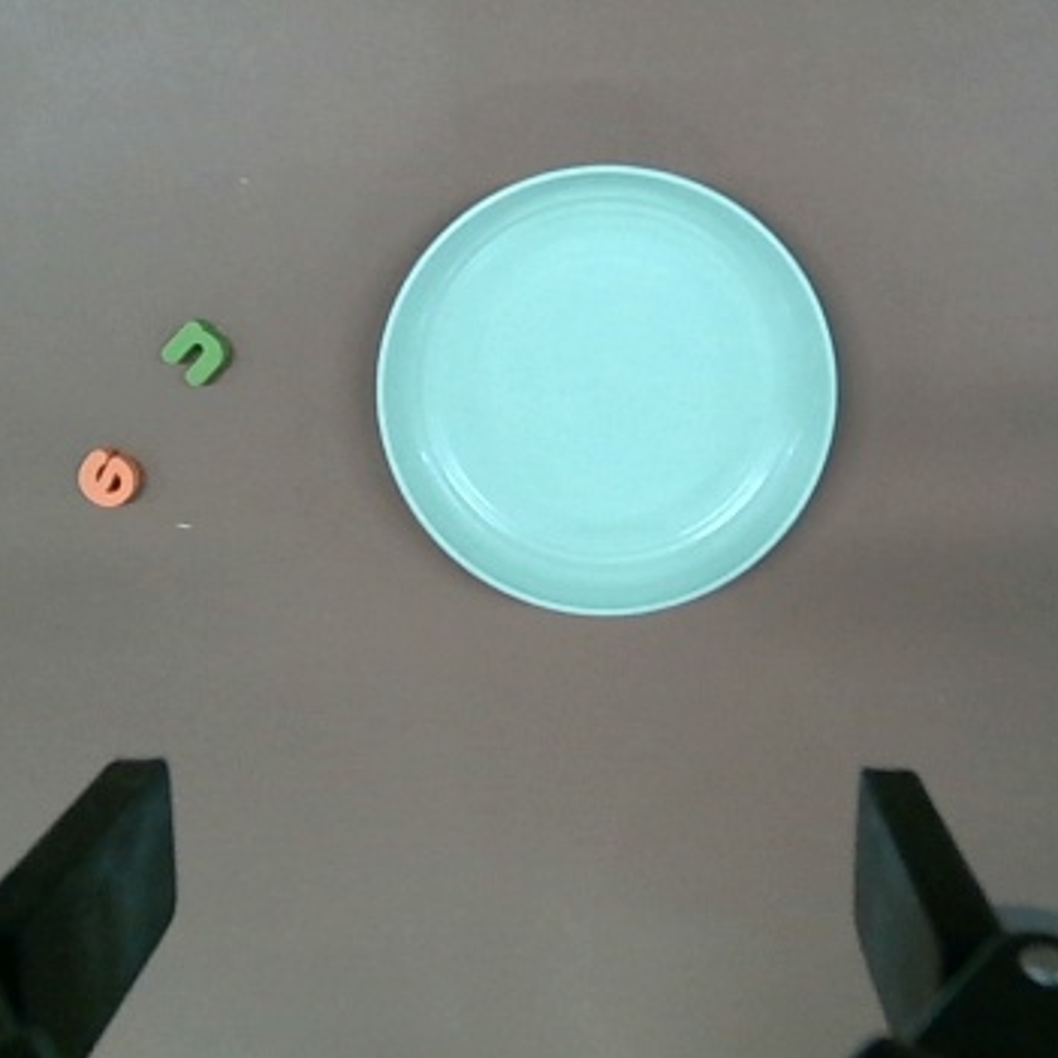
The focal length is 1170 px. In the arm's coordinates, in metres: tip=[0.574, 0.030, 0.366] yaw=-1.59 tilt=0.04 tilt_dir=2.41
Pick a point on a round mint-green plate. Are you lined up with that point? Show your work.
Round mint-green plate: pixel (604, 351)
Spot straight below the gripper: (591, 383)
Offset right in the image ~ 0.006 m
Offset up in the image ~ 0.015 m
Image right, in the arm's axes = (cos(yaw), sin(yaw)) = (cos(-1.59), sin(-1.59)) = (-0.019, -1.000)
Image up, in the arm's axes = (-sin(yaw), cos(yaw)) = (1.000, -0.019)
Move = offset right * image right + offset up * image up = 0.006 * (-0.019, -1.000) + 0.015 * (1.000, -0.019) = (0.015, -0.006) m
Goal = tip + move = (0.574, 0.030) + (0.015, -0.006) = (0.589, 0.024) m
Length of the move = sqrt(0.015**2 + (-0.006)**2) = 0.016 m
Lined up (within 0.02 m)? 0.016 < 0.02, so yes
